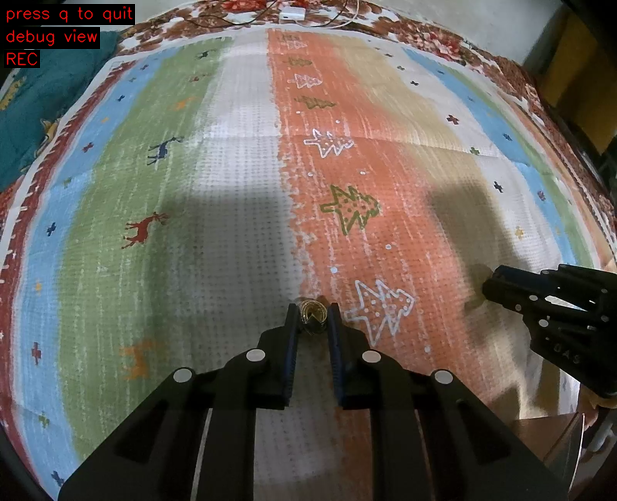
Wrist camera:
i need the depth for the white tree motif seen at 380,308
approximately 13.0 cm

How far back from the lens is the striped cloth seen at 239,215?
approximately 14.4 cm

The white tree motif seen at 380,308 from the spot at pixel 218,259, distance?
approximately 9.7 cm

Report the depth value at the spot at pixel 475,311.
approximately 13.7 cm

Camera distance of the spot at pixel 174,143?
approximately 16.4 cm

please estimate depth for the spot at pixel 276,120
approximately 18.8 cm

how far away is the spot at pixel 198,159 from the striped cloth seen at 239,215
approximately 6.6 cm

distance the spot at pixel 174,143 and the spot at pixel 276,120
approximately 9.5 cm

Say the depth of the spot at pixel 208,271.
approximately 12.5 cm

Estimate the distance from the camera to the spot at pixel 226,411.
approximately 5.1 cm

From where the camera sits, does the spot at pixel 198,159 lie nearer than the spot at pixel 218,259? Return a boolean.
false

